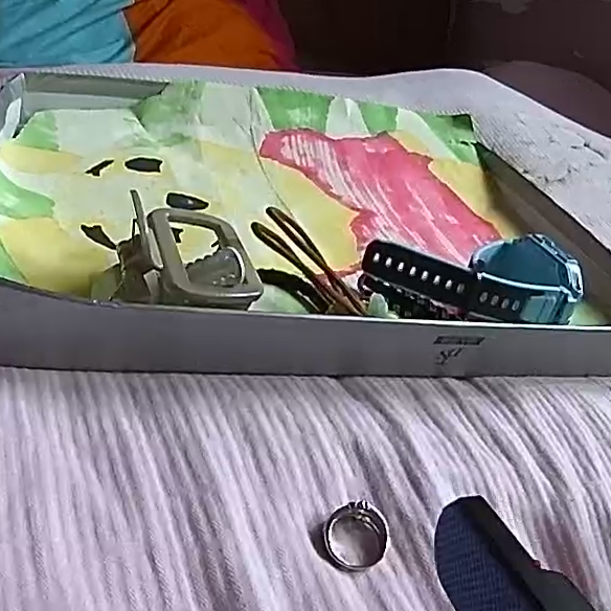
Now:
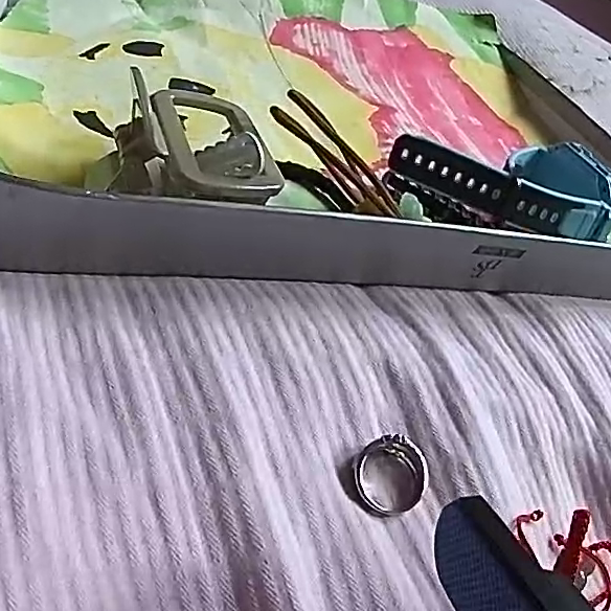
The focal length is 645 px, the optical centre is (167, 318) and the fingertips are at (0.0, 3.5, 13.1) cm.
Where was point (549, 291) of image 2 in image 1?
[513, 373]
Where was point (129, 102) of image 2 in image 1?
[129, 219]
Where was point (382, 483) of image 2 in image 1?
[350, 543]
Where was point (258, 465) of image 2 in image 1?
[239, 528]
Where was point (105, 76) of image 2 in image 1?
[109, 193]
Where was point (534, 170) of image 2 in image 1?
[498, 263]
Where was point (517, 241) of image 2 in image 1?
[477, 330]
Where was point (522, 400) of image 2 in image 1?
[481, 470]
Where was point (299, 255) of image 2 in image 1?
[278, 353]
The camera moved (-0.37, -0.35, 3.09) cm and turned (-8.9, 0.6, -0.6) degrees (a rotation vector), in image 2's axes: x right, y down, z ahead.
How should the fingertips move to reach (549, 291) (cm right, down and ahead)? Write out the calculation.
Match in image 1: (513, 373)
Lens distortion: too large to triangulate
Depth by eye ≈ 22.2 cm
Right of the camera ≈ 15.1 cm
Down from the camera ≈ -1.1 cm
From the fingertips = (right, down, depth) - fingertips = (15.1, -1.1, 22.2) - (0.0, 3.5, 13.1) = (15.1, -4.6, 9.1) cm
Between the fingers? no
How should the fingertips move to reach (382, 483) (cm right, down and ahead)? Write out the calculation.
Match in image 1: (350, 543)
Lens distortion: large, but it mostly cancels out here
Without the rotation = (350, 543) rotated by (8.9, -0.6, 0.6) degrees = (334, 437)
Disparity in x = 334 - 382 = -48 px
Pixels from centre = 334 - 167 = 167 px
Depth = (focal length × move right - pixels from centre × move ahead) / disparity = (645 × (-0.37) - 167 × 3.09) / (-48) = (-238.65 - 516.03) / (-48) = -754.68 / (-48) = 15.7 cm
Right of the camera ≈ 5.6 cm
Down from the camera ≈ 4.3 cm
From the fingertips = (right, down, depth) - fingertips = (5.6, 4.3, 15.7) - (0.0, 3.5, 13.1) = (5.6, 0.8, 2.6) cm
Between the fingers? no
